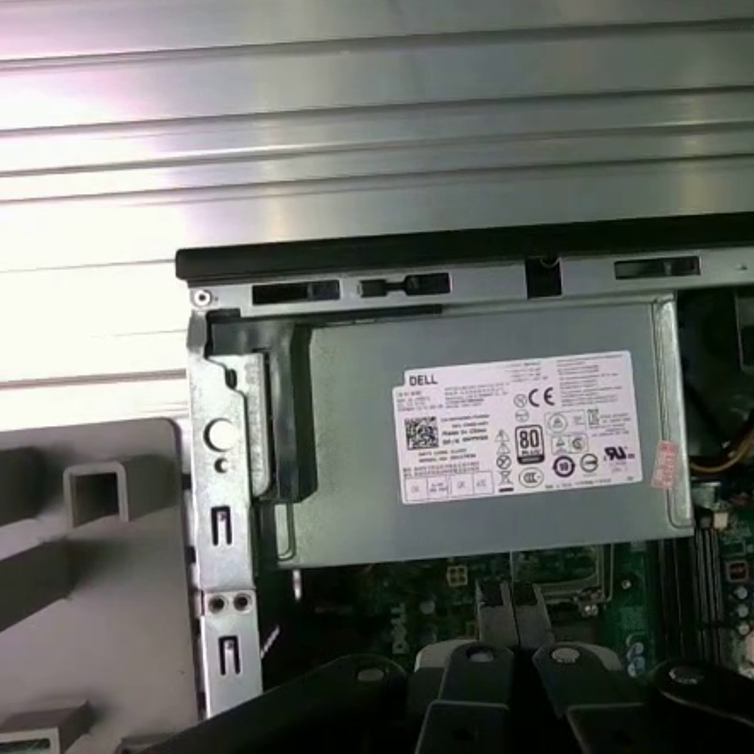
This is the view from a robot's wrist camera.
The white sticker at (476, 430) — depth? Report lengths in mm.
approximately 216 millimeters
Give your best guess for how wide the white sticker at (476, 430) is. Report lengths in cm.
approximately 4.2 centimeters
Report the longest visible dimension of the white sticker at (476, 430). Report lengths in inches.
approximately 3.0 inches
